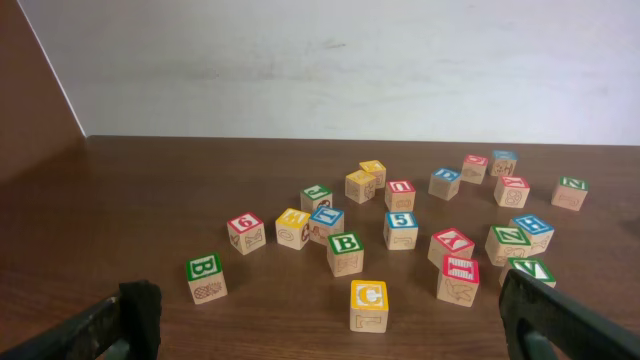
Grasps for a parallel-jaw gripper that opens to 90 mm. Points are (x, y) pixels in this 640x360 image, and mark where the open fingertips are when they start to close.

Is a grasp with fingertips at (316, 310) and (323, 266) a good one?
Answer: No

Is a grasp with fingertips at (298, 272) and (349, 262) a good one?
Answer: No

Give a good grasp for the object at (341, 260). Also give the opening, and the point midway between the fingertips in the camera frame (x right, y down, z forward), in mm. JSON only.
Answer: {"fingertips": [[319, 264], [368, 254]], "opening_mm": 54, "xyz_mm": [25, 82, 339]}

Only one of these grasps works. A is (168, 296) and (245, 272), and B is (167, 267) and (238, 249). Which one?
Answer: A

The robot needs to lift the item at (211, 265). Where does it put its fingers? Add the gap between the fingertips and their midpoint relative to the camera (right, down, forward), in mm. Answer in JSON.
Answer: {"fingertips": [[179, 293], [235, 275]], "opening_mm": 53, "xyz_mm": [-109, 100, 314]}

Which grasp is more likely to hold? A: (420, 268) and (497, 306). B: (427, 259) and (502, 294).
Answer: A

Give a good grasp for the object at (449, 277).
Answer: [[425, 279], [485, 294]]

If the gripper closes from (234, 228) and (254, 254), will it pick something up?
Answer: Yes

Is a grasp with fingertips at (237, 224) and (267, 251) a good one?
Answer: Yes

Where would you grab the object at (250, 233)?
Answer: [[225, 249], [268, 229]]

